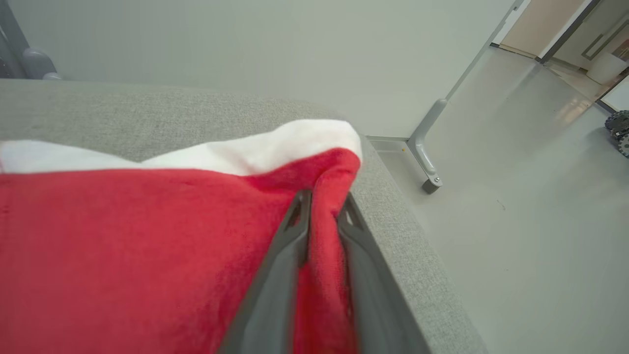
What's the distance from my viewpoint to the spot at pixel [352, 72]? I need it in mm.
534 millimetres
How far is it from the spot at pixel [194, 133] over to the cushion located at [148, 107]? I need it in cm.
4.3 centimetres
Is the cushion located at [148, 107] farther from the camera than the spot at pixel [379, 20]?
no
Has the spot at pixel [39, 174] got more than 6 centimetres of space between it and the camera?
yes
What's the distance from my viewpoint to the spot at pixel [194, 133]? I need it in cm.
18.3 centimetres
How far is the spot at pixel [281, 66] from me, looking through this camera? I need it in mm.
487 millimetres
